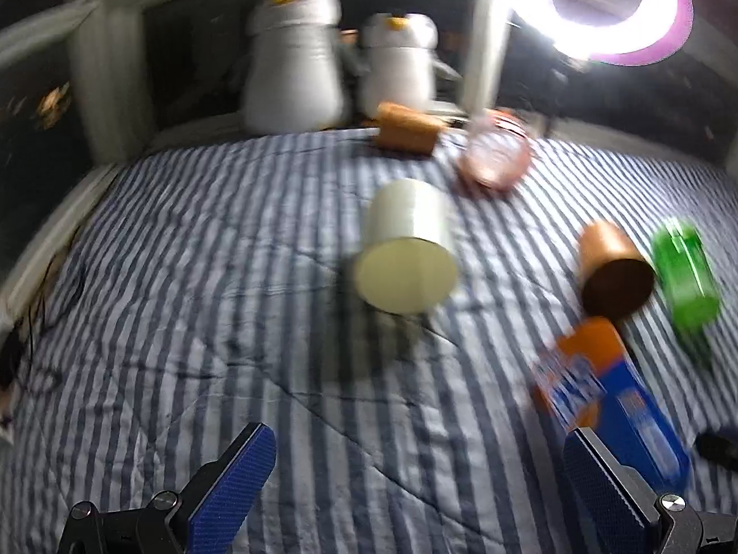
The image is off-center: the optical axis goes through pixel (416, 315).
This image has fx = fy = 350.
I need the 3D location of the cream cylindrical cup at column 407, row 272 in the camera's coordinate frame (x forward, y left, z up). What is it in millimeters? 240, 9, 34
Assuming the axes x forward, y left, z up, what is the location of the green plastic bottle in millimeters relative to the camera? 290, -271, 65
